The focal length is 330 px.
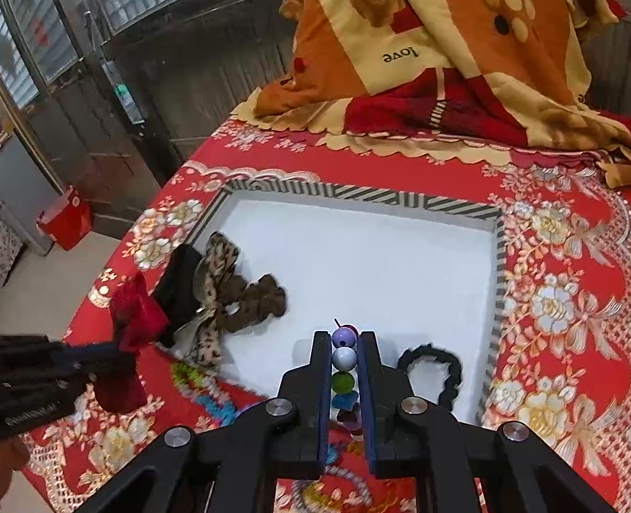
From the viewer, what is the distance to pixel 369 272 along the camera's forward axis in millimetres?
318

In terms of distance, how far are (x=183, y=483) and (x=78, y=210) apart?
2662 mm

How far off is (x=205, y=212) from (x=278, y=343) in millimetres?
189

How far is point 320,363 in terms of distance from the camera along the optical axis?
3.81 inches

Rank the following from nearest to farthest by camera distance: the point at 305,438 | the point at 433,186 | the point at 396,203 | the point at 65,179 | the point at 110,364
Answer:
the point at 305,438
the point at 110,364
the point at 396,203
the point at 433,186
the point at 65,179

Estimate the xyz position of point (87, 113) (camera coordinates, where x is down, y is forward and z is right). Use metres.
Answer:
(-0.664, 1.159, -1.079)

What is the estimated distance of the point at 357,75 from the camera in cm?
48.8

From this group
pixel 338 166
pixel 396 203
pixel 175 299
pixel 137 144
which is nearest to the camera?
pixel 175 299

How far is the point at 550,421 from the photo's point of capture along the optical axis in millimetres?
190

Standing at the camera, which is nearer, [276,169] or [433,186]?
[433,186]

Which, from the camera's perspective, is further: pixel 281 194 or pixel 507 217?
pixel 281 194

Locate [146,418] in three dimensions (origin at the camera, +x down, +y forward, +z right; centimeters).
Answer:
(16.5, 27.6, -17.6)

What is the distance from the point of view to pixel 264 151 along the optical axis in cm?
50.7

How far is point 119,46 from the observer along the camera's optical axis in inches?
32.83

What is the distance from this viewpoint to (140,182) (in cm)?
135.7

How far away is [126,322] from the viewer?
206 mm

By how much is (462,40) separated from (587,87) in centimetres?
27.4

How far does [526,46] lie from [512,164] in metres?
0.21

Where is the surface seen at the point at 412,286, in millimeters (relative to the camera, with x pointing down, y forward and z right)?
(28, 298, 90)

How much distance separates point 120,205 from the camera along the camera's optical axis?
177.5 cm

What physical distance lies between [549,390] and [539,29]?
0.52m

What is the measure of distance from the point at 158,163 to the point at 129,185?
0.35 meters

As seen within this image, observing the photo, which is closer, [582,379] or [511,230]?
[582,379]
